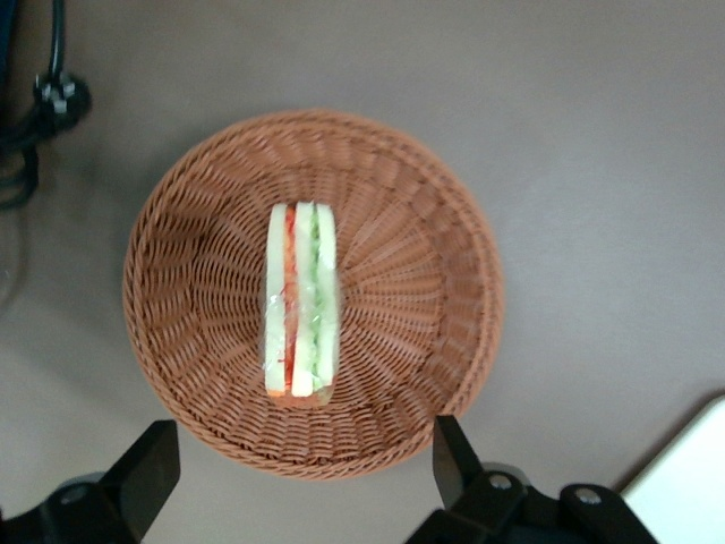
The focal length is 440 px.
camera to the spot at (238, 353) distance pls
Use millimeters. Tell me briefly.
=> In camera coordinates, the spot at (238, 353) has a depth of 384mm.
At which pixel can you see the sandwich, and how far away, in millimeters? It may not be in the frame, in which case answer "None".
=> (300, 300), 296mm
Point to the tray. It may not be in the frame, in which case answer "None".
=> (680, 476)
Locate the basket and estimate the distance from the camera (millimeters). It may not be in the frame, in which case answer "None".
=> (431, 339), 383mm
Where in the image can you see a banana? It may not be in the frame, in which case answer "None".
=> None
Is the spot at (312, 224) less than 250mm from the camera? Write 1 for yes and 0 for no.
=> 0
